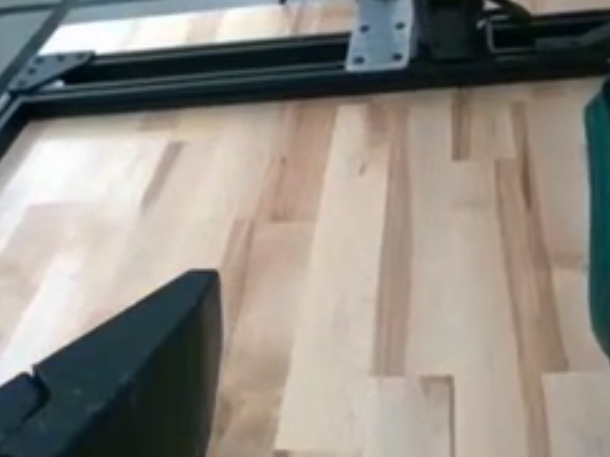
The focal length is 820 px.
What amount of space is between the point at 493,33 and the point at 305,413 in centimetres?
36.9

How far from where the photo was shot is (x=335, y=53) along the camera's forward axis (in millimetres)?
676

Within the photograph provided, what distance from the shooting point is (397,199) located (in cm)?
53.6

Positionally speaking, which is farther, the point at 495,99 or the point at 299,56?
the point at 299,56

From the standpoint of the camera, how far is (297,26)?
2.415 feet

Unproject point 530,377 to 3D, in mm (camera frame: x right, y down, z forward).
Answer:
(114, 75, 410)

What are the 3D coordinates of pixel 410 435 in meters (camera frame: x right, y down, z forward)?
(0.051, 0.099, 0.398)

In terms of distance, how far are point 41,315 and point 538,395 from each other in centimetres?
29.8

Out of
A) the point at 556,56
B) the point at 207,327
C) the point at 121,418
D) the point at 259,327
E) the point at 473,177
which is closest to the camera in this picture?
the point at 121,418

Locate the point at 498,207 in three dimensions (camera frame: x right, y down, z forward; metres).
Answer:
(0.123, -0.014, 0.511)

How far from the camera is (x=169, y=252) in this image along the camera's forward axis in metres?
0.536

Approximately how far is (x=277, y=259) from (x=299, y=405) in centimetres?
11.3

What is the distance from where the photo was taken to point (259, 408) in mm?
429

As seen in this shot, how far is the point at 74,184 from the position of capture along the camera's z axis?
616mm

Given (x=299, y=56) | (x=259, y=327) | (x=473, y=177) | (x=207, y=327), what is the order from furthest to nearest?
(x=299, y=56) > (x=473, y=177) > (x=259, y=327) > (x=207, y=327)

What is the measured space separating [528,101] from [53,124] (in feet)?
1.282

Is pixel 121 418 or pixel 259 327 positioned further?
pixel 259 327

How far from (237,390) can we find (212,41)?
1.319 ft

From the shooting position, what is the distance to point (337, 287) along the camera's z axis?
0.484 metres

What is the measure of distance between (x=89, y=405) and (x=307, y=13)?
713 millimetres

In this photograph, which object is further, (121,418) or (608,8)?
(608,8)

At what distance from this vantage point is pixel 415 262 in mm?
489

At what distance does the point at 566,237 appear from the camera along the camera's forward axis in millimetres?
480
